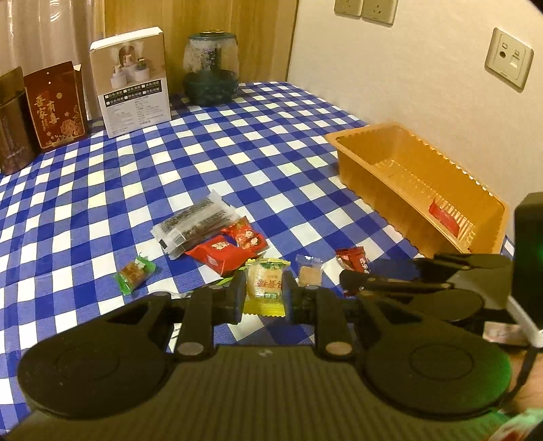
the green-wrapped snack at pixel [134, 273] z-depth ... 211 millimetres.
